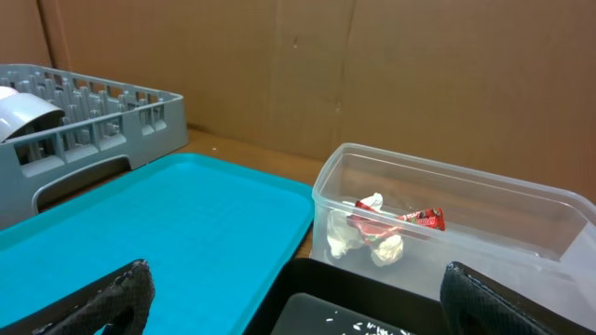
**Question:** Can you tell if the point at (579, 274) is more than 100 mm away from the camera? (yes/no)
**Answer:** Yes.

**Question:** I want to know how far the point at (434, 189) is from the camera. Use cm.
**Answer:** 44.7 cm.

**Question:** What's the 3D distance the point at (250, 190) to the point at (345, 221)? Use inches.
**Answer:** 9.4 in.

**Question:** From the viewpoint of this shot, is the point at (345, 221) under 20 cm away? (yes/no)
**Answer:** No.

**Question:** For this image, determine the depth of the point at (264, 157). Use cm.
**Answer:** 64.4 cm.

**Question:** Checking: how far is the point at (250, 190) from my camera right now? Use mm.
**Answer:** 507 mm.

